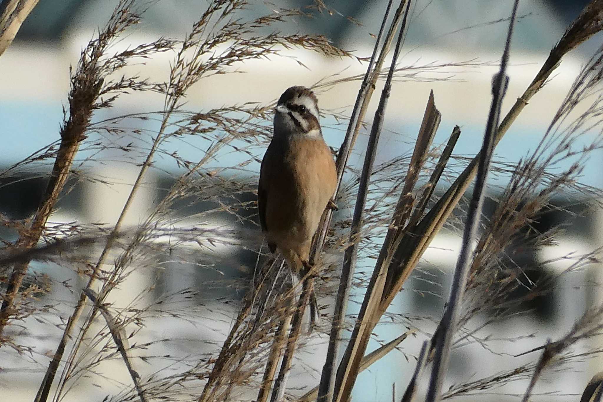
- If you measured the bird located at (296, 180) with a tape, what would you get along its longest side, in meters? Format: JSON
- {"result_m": 0.155}
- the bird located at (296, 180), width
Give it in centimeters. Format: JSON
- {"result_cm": 4.9}
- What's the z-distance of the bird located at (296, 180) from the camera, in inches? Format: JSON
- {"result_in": 24.9}
